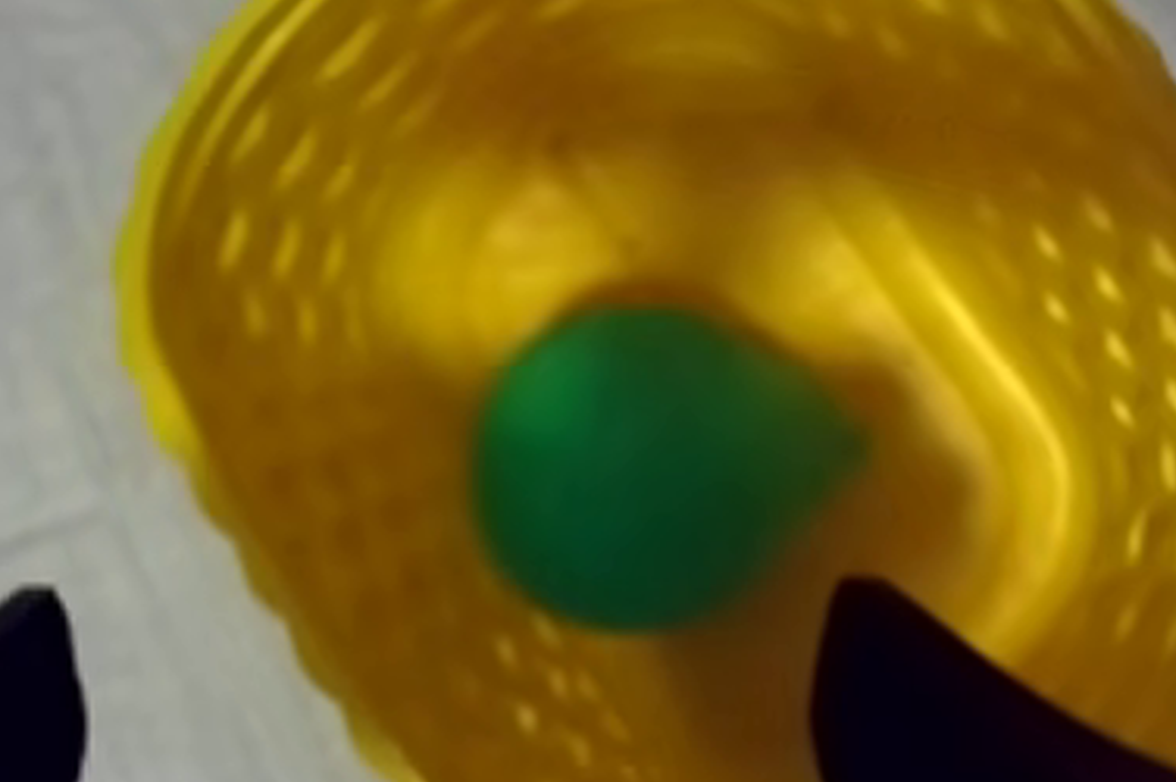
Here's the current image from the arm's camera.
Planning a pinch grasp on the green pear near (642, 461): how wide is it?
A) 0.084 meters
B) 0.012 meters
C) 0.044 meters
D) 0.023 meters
A)

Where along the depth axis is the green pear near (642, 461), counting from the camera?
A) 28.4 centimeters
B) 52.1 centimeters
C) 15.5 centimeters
A)

